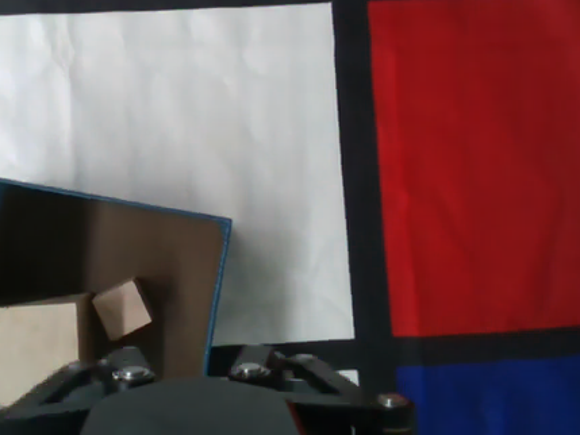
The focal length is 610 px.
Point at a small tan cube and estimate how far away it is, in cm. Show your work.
Pixel: (119, 304)
Opposite edges: (113, 288), (133, 331)
Apparent size = √((133 - 113)² + (331 - 288)²) = 47 px
Real size ≈ 3.1 cm
Depth = focal length · real size / apparent size = 610 · 3.1 / 47 = 40.2 cm
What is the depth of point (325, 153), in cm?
44.3
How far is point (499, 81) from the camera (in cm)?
45.0
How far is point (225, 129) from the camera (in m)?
0.442
